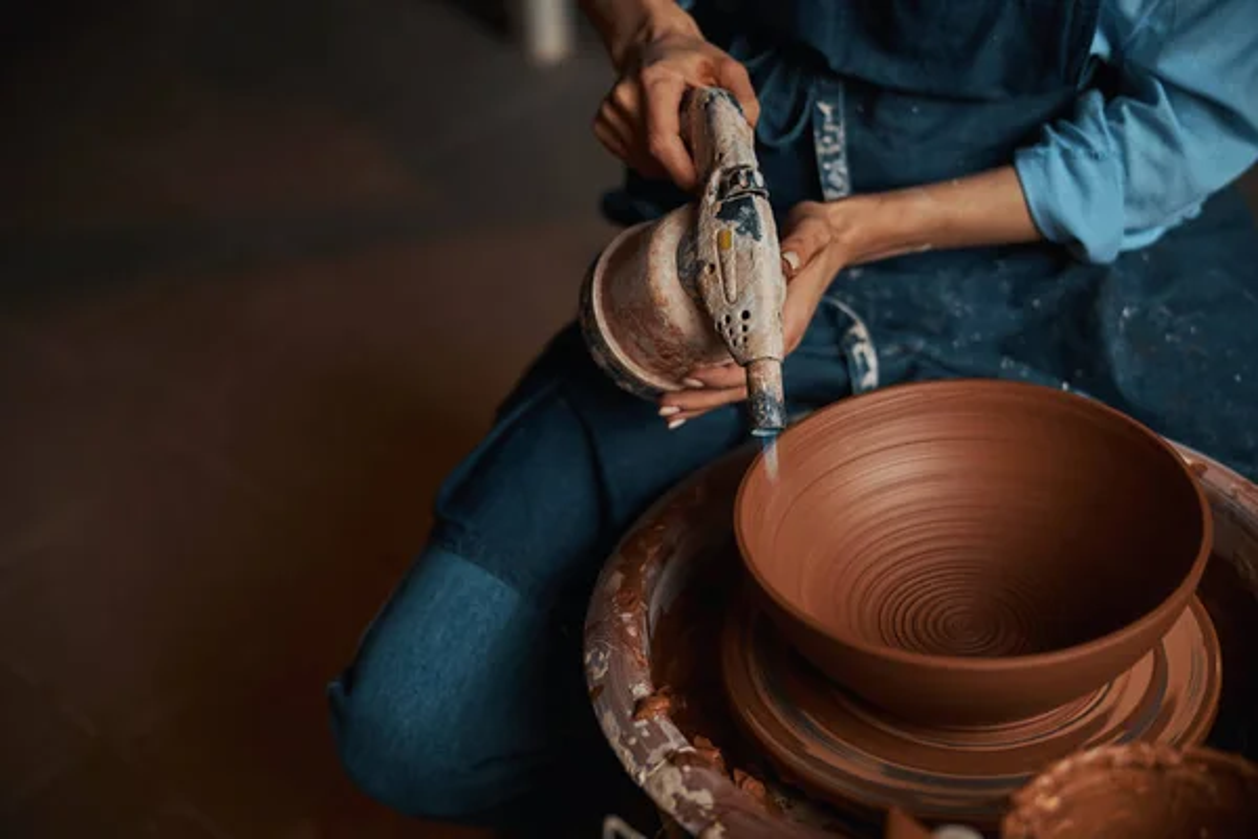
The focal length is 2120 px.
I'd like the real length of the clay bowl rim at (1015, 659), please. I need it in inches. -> ~11.0 in
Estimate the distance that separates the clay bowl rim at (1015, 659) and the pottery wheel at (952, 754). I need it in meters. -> ~0.111 m
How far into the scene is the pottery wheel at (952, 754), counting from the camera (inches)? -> ~51.7 in
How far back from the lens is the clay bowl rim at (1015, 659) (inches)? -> ~48.4 in
